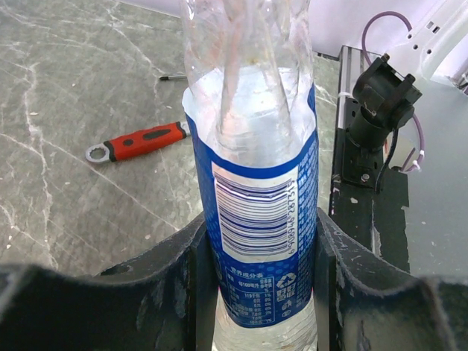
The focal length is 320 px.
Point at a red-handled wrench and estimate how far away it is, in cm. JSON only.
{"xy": [144, 141], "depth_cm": 45.4}
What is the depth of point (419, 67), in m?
0.42
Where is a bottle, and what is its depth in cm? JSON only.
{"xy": [249, 94], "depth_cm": 8.3}
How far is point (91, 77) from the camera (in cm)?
52.6
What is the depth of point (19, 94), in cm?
47.7
